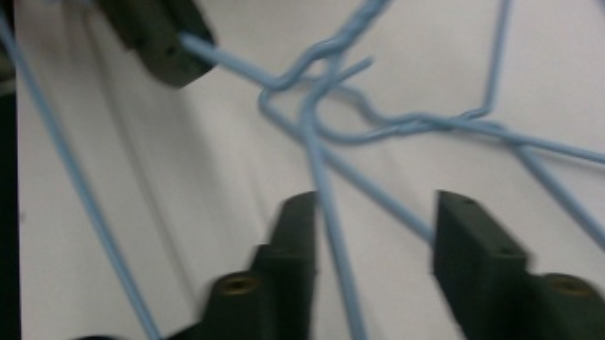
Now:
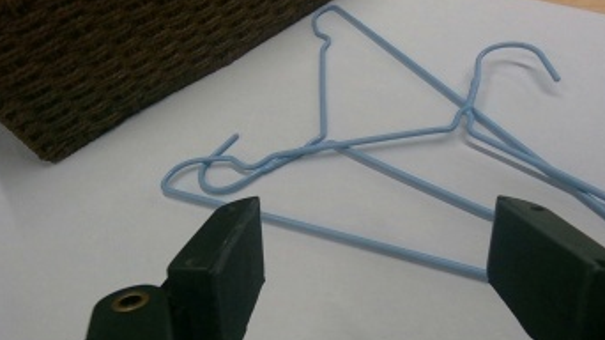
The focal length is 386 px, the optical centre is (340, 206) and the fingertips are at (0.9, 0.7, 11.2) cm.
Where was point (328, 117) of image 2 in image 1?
[498, 85]
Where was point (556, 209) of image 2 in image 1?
out of view
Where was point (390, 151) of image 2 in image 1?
[576, 172]
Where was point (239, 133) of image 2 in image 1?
[376, 58]
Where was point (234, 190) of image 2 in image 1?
[351, 143]
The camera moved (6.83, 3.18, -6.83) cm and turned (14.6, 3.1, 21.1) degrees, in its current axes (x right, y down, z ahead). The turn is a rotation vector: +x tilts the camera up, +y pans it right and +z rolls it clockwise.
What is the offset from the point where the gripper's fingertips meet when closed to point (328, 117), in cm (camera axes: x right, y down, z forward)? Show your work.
Match in image 1: (498, 85)
Lens distortion: small
Without the rotation = (498, 85) rotated by (-14.6, -3.1, -21.1) degrees = (433, 146)
Shift in x = 433 - 328 = 105 px
Pixels from centre = 433 - 340 = 93 px
Depth = (focal length · move right - pixels from centre · move ahead) / shift = (386 · 6.83 - 93 · (-6.83)) / 105 = (2636.38 - (-635.19)) / 105 = 3271.57 / 105 = 31.2 cm
Right of the camera = (x - centre x) · depth / focal length = (328 - 340) · 31.2 / 386 = -1.0 cm
Down from the camera = (y - centre y) · depth / focal length = (117 - 206) · 31.2 / 386 = -7.2 cm
From the fingertips = (right, down, depth) - fingertips = (-1.0, -7.2, 31.2) - (0.9, 0.7, 11.2) = (-1.9, -7.9, 20.0) cm
Between the fingers? no
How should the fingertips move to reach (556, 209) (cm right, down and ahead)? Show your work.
Match in image 1: out of view, so can't triangulate
Estimated depth ≈ 21.8 cm
Right of the camera = (x - centre x) · depth / focal length = (556 - 340) · 21.8 / 386 = 12.2 cm
Down from the camera = (y - centre y) · depth / focal length = (209 - 206) · 21.8 / 386 = 0.2 cm
From the fingertips = (right, down, depth) - fingertips = (12.2, 0.2, 21.8) - (0.9, 0.7, 11.2) = (11.3, -0.5, 10.6) cm
Between the fingers? no
